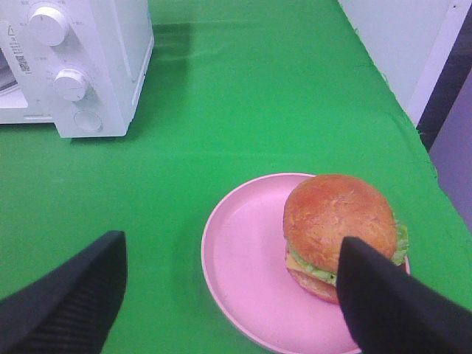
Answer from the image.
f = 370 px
1. What two moves in the plane normal to the approach direction would put the TCP in line with the microwave at [74, 55] in centimetres?
left 18.4 cm, up 3.5 cm
2. Determine the axial distance between the fingertips and the burger at [328, 208]. (in centimetres)
18.9 cm
3. Are the gripper fingertips closer than 54 cm to the plate at [251, 285]? (yes/no)
yes
4. Along the approach axis, how far is the microwave at [74, 55] ahead of the jaws in centimetres?
36.1 cm
5. Looking at the image, does the burger at [328, 208] sit to the right of the end effector? (yes/no)
yes
